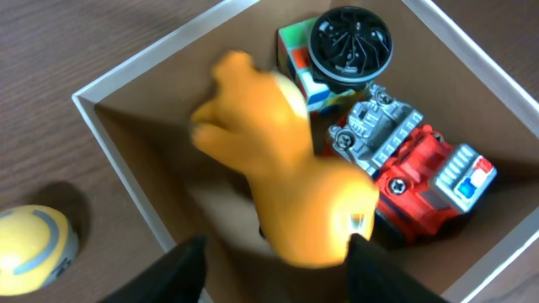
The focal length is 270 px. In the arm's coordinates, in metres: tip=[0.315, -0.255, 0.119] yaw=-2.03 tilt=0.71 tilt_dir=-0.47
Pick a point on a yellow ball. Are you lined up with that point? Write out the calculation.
Yellow ball: pixel (38, 236)
Going straight down, the gripper lands at: (269, 241)
Error right in the image: about -0.150 m
Error up in the image: about -0.002 m
Image right, in the arm's axes = (cos(yaw), sin(yaw)) = (cos(-2.03), sin(-2.03)) = (-0.443, -0.896)
Image up, in the arm's axes = (-sin(yaw), cos(yaw)) = (0.896, -0.443)
Move = error right * image right + error up * image up = -0.150 * (-0.443, -0.896) + (-0.002) * (0.896, -0.443) = (0.065, 0.135) m
Target = tip + move = (0.315, -0.255) + (0.065, 0.135) = (0.380, -0.120) m
Length of the move = sqrt(0.065^2 + 0.135^2) = 0.150 m
Lined up (within 0.02 m)? 0.150 >= 0.02, so no
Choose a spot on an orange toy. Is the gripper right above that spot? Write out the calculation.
Orange toy: pixel (315, 193)
Going straight down, the gripper lands at: (269, 241)
Error right in the image: about 0.021 m
Error up in the image: about 0.023 m
Image right, in the arm's axes = (cos(yaw), sin(yaw)) = (cos(-2.03), sin(-2.03)) = (-0.443, -0.896)
Image up, in the arm's axes = (-sin(yaw), cos(yaw)) = (0.896, -0.443)
Move = error right * image right + error up * image up = 0.021 * (-0.443, -0.896) + 0.023 * (0.896, -0.443) = (0.011, -0.029) m
Target = tip + move = (0.315, -0.255) + (0.011, -0.029) = (0.326, -0.284) m
Length of the move = sqrt(0.011^2 + (-0.029)^2) = 0.031 m
Lined up (within 0.02 m)? 0.031 >= 0.02, so no
